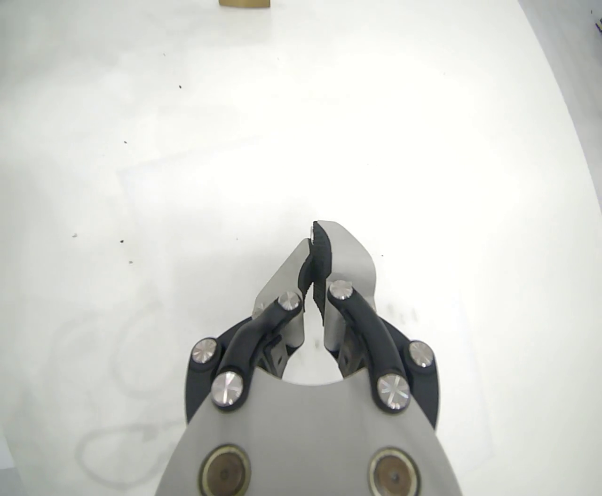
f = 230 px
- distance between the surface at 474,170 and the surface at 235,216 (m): 0.210
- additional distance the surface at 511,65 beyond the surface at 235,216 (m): 0.065
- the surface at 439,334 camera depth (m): 0.174
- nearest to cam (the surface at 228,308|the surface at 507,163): surface at 228,308
